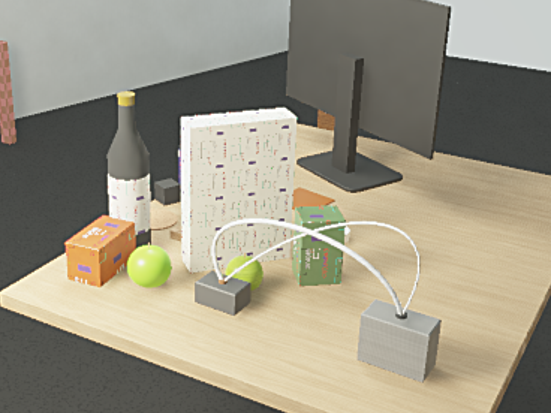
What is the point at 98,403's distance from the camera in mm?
2337

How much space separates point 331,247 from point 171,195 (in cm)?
45.1

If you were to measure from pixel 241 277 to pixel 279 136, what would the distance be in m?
0.255

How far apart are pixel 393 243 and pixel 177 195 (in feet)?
1.529

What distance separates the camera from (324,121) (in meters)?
2.893

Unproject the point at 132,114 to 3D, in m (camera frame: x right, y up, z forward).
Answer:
(-0.254, 0.164, 1.507)

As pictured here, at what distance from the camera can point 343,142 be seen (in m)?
1.954

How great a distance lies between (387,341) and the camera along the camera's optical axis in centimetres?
127.0

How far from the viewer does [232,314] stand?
4.622 feet

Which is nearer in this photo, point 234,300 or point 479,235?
point 234,300

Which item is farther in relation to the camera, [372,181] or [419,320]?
[372,181]

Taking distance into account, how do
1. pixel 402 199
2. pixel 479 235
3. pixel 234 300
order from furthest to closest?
pixel 402 199 > pixel 479 235 > pixel 234 300

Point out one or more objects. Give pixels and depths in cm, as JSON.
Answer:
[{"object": "box", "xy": [101, 250], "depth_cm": 145.3}, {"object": "monitor", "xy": [366, 71], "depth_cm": 187.7}, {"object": "bottle", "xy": [129, 172], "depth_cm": 152.4}]

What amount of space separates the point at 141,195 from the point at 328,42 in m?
0.657

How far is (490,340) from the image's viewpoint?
1.378 metres

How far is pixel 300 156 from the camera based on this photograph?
6.847 ft

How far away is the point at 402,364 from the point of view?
1.271m

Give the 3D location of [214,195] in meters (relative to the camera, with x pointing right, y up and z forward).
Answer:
(-0.106, 0.020, 1.489)
